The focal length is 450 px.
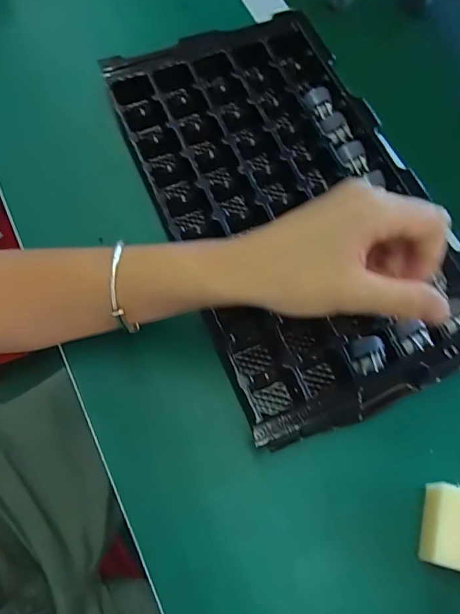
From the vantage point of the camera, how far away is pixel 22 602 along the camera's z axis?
0.358 meters

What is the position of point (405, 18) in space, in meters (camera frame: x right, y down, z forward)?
(0.196, -0.319, 0.531)

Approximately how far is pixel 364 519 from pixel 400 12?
52.8 cm

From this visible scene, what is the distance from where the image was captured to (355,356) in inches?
12.84

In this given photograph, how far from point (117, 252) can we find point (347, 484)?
0.224 meters

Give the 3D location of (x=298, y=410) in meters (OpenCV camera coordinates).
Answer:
(0.046, 0.071, 0.301)

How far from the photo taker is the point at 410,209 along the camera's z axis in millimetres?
244

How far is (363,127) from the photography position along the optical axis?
1.328ft

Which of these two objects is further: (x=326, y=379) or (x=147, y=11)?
(x=147, y=11)

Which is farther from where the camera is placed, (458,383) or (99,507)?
(99,507)

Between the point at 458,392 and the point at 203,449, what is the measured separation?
0.646ft

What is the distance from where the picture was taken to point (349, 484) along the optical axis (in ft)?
1.025

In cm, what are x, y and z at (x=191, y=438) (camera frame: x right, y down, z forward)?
(-2.8, 9.7, 32.6)

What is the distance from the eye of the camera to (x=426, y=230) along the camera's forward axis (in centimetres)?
25.1

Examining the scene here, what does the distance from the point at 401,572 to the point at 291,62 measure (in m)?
0.440

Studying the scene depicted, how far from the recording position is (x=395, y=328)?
0.333m

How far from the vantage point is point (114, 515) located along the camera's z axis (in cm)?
44.5

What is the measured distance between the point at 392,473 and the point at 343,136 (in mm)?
283

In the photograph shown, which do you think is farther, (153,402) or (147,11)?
(147,11)

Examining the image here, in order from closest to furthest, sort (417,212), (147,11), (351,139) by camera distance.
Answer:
(417,212)
(351,139)
(147,11)

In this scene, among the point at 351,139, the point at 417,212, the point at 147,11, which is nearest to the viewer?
the point at 417,212

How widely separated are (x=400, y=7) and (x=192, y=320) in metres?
0.441

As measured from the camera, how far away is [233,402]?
1.086 feet
